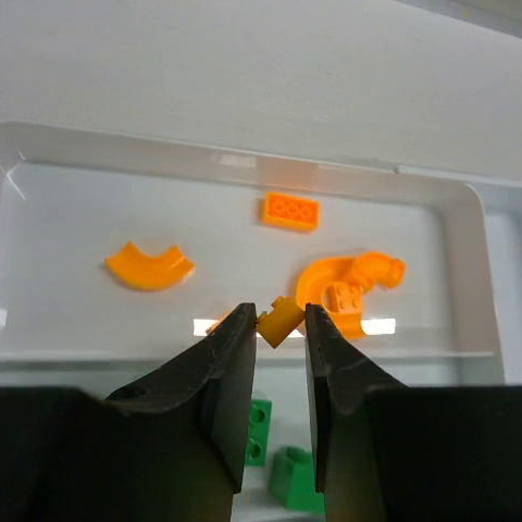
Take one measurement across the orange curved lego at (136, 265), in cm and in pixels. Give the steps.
Actual size ≈ 4.1 cm
Edges: (105, 263), (191, 271)
Apparent size = √((191 - 105)² + (271 - 263)²) = 86 px
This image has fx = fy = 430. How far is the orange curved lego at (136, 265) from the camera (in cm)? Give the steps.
Depth = focal length × actual size / apparent size = 430 × 4.1 / 86 = 20.5 cm
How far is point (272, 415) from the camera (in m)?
0.220
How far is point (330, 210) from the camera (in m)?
0.260
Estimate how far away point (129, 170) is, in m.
0.224
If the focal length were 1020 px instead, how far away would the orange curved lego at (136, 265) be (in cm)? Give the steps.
Depth = focal length × actual size / apparent size = 1020 × 4.1 / 86 = 48.6 cm
